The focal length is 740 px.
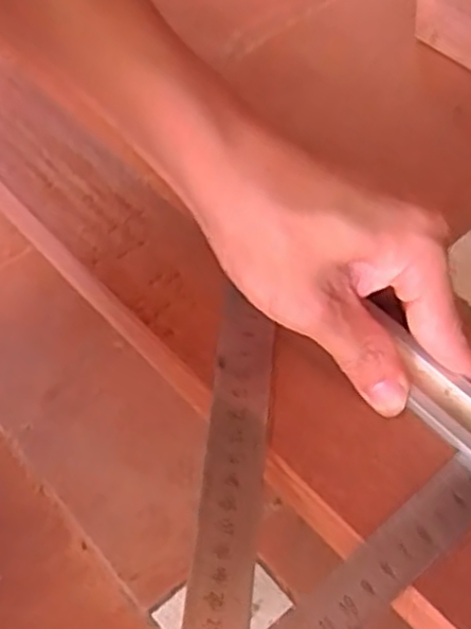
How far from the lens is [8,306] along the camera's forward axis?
1.951 feet

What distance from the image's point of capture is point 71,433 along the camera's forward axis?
51.7cm

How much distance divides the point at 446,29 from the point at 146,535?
0.503 m

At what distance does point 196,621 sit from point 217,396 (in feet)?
0.313

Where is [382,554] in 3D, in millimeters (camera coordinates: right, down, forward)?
(56, 92, 266)

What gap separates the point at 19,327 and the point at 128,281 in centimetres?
24.0

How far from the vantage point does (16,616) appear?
44.2 cm

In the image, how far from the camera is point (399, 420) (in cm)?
30.1

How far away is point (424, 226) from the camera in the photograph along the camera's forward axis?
27.5 cm

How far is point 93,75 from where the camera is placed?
0.925 ft

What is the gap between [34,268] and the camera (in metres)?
0.608

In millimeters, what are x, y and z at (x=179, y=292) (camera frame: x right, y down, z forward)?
(-24, -8, 358)

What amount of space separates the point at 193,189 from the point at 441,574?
6.60 inches

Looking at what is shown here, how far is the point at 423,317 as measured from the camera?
28.9 centimetres

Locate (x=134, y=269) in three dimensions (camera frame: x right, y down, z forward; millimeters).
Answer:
(-45, -18, 371)

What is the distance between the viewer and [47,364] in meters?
0.556
